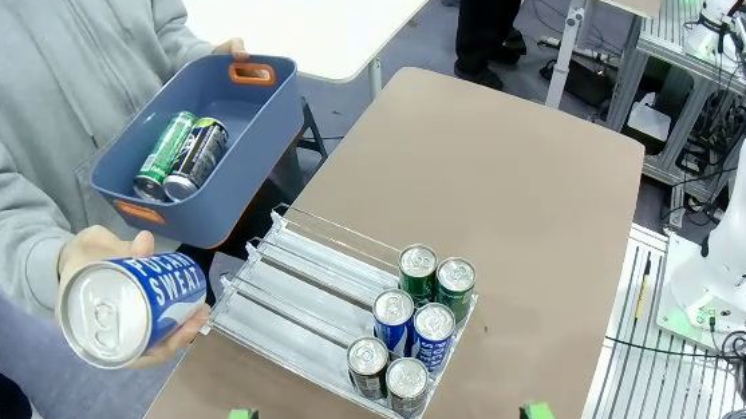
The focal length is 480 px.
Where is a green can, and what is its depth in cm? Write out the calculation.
Pixel: (457, 275)
Endpoints: (437, 289), (473, 289)
Apparent size = 473 - 437 = 36 px
True size ≈ 4.7 cm
Depth = focal length · true size / apparent size = 480 · 4.7 / 36 = 62.7 cm
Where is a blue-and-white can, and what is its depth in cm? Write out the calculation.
Pixel: (394, 305)
Endpoints: (375, 323), (411, 323)
Apparent size = 411 - 375 = 36 px
True size ≈ 4.5 cm
Depth = focal length · true size / apparent size = 480 · 4.5 / 36 = 60.0 cm
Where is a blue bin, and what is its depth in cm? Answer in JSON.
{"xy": [200, 221], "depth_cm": 52.6}
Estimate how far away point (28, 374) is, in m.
1.58
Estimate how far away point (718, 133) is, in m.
1.88
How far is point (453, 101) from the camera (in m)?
1.02
